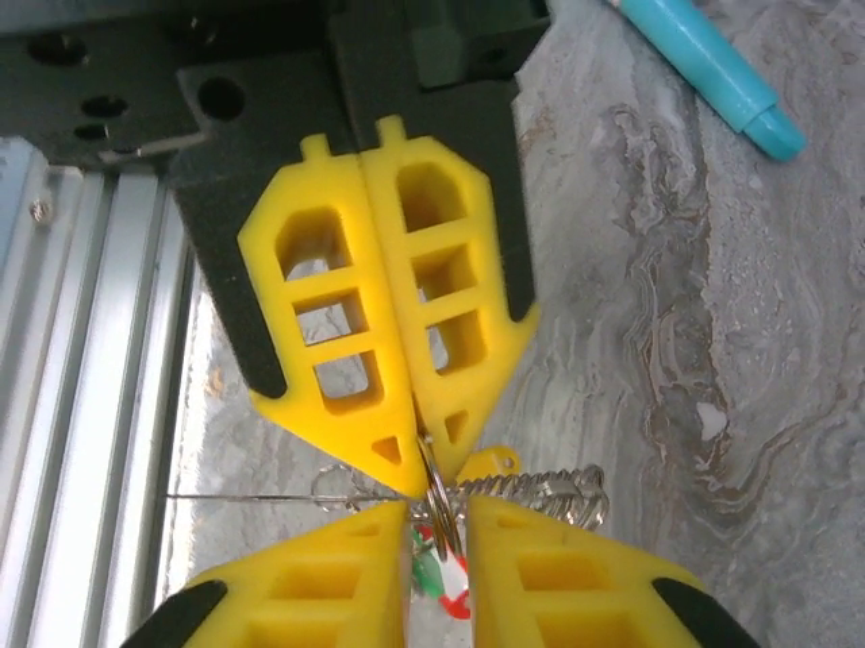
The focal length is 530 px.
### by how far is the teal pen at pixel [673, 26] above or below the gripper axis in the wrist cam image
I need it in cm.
up 10.5

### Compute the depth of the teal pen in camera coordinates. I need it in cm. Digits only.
36.6

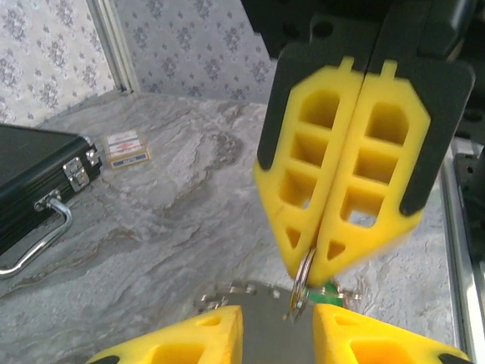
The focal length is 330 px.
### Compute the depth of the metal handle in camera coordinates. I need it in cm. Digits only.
39.0

